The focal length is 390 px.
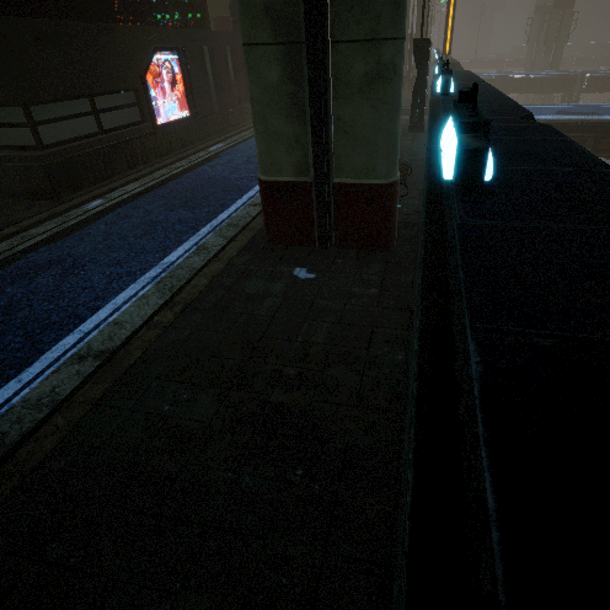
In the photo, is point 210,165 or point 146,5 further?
point 146,5

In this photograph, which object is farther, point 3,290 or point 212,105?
point 212,105

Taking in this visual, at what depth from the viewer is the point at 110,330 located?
4985 mm

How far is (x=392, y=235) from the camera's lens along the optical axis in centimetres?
621

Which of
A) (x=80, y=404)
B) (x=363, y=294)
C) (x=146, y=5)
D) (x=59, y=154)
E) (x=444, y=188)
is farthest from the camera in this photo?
(x=146, y=5)

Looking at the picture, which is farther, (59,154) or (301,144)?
(59,154)

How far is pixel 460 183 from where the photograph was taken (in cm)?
239

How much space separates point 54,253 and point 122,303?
8.18ft

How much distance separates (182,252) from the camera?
6.72 metres

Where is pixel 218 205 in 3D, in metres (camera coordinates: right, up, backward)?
(-1.85, 2.16, -8.62)

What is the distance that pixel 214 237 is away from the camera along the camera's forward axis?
716 cm

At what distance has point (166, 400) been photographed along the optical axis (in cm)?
393

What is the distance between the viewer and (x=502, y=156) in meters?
3.14

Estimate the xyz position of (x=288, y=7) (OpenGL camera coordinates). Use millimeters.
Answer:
(-196, 3705, -4805)

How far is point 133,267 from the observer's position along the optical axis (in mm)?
6383

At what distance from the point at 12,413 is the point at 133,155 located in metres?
9.49

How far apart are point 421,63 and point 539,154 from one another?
1243 centimetres

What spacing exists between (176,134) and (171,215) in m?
6.51

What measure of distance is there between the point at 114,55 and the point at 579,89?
47.0 m

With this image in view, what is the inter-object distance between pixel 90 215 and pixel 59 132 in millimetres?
2860

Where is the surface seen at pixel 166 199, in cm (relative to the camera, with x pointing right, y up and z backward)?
(-312, 242, -919)

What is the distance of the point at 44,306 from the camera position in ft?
18.3

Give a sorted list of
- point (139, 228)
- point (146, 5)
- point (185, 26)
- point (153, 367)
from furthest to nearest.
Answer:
point (185, 26) → point (146, 5) → point (139, 228) → point (153, 367)
